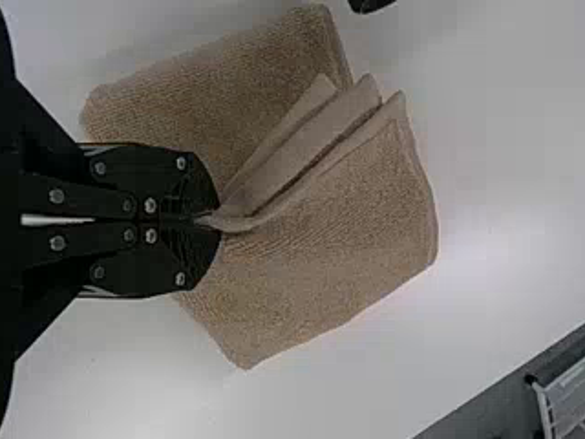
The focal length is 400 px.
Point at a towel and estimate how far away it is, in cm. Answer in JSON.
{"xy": [300, 141], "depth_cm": 26.6}
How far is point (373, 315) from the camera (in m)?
0.371
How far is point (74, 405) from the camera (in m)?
0.287
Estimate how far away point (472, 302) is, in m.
0.414
